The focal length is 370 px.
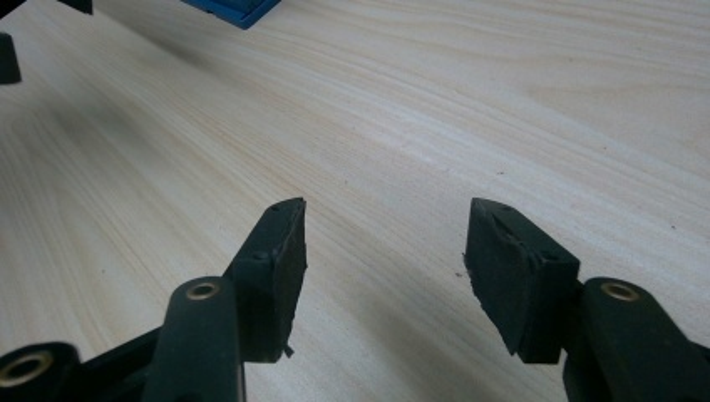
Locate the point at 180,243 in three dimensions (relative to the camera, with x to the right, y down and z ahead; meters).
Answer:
(-0.080, 0.020, 0.166)

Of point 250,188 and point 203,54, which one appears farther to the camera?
point 203,54

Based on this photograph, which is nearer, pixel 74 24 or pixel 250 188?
pixel 250 188

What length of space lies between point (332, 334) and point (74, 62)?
299 millimetres

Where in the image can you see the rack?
(230, 9)

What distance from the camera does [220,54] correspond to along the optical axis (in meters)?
0.233

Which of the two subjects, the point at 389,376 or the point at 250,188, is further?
the point at 250,188

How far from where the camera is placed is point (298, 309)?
0.445 ft

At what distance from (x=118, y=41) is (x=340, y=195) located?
24.6 centimetres

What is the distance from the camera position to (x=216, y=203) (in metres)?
0.172

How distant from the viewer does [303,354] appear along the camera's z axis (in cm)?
12.7

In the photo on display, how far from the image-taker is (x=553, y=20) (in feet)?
0.572

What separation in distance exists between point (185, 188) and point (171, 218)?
0.017 meters

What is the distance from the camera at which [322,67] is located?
0.201 metres

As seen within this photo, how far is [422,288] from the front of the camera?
0.420ft

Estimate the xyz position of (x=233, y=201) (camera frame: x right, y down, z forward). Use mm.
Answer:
(-56, 1, 170)

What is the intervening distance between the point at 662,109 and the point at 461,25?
9.8cm

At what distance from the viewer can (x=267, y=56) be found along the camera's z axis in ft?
0.719
